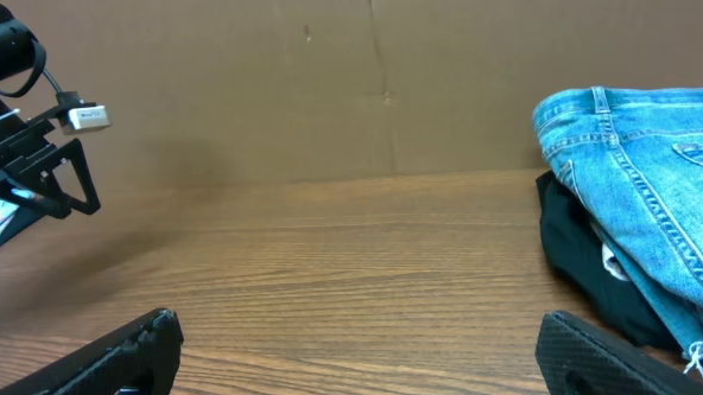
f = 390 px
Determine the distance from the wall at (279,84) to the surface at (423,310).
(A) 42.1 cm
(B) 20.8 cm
A
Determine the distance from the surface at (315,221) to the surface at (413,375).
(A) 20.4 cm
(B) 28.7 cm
B
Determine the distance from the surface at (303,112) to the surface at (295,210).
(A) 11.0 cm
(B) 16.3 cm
B
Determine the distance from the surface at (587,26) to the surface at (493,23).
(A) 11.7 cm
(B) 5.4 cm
A
